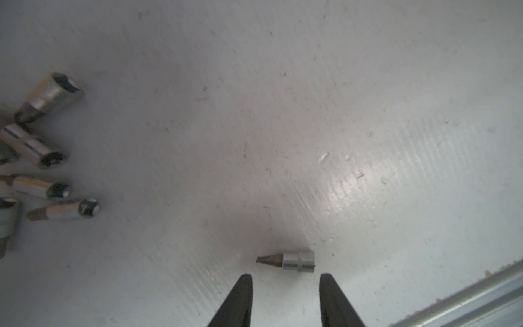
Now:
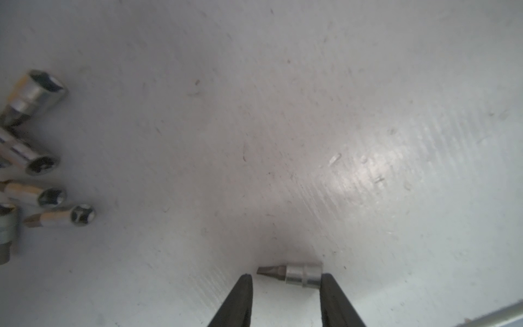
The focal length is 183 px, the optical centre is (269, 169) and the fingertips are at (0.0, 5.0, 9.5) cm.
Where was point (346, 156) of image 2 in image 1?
[333, 155]
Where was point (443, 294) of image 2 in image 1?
[417, 277]
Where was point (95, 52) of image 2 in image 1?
[112, 59]
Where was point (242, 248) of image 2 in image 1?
[240, 239]
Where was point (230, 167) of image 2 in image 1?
[231, 164]
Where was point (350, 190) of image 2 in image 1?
[337, 184]
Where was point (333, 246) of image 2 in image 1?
[322, 235]
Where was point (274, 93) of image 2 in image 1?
[272, 100]
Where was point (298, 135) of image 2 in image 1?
[292, 136]
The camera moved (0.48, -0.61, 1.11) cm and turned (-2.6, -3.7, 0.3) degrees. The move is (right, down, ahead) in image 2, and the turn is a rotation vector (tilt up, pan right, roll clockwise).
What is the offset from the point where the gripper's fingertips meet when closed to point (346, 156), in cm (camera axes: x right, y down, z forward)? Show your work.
In image 1: (333, 155)
Lens distortion: small
With the camera's turn undone = (333, 155) rotated by (2.6, 3.7, -0.3) degrees = (347, 146)
Parallax in y = 146 - 156 = -10 px
Pixels from centre = 146 - 169 = -23 px
Depth = (focal length * move down - pixels from centre * move ahead) / parallax = (183 * (-0.61) - (-23) * 1.11) / (-10) = (-111.63 - (-25.53)) / (-10) = -86.1 / (-10) = 8.6 cm
Right of the camera = (x - centre x) * depth / focal length = (346 - 269) * 8.6 / 183 = 3.6 cm
Down from the camera = (y - centre y) * depth / focal length = (156 - 169) * 8.6 / 183 = -0.6 cm
Offset = (right, down, depth) - fingertips = (3.6, -0.6, 8.6) - (0.0, 5.0, 9.5) = (3.6, -5.6, -0.9) cm
Would the fingertips close on that exact spot? no
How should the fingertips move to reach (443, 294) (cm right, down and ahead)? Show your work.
In image 1: (417, 277)
Lens distortion: small
With the camera's turn undone = (417, 277) rotated by (2.6, 3.7, -0.3) degrees = (434, 271)
Parallax in y = 271 - 294 = -23 px
Pixels from centre = 271 - 169 = 102 px
Depth = (focal length * move down - pixels from centre * move ahead) / parallax = (183 * (-0.61) - 102 * 1.11) / (-23) = (-111.63 - 113.22) / (-23) = -224.85 / (-23) = 9.8 cm
Right of the camera ~ 9.3 cm
Down from the camera ~ 6.3 cm
Offset = (right, down, depth) - fingertips = (9.3, 6.3, 9.8) - (0.0, 5.0, 9.5) = (9.3, 1.3, 0.3) cm
Would the fingertips close on that exact spot? no
